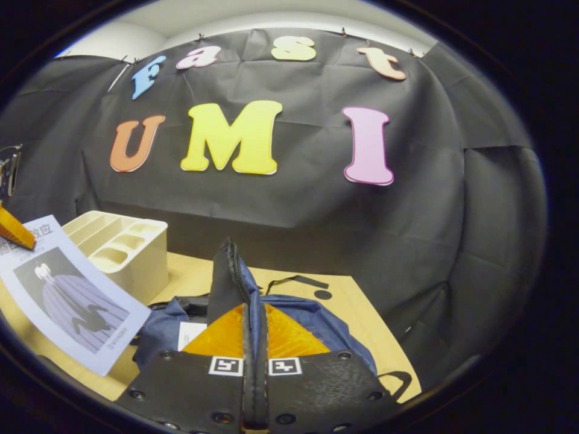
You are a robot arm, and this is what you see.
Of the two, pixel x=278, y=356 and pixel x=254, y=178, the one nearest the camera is pixel x=278, y=356.
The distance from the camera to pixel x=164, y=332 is nine inches.
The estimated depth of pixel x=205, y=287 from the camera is nineteen inches.
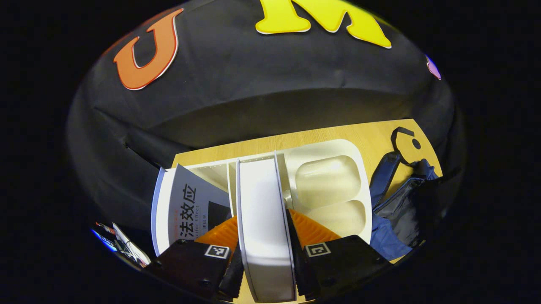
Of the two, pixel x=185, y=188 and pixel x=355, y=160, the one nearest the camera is pixel x=185, y=188.
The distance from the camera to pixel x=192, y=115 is twelve inches.
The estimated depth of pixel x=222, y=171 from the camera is eight inches.
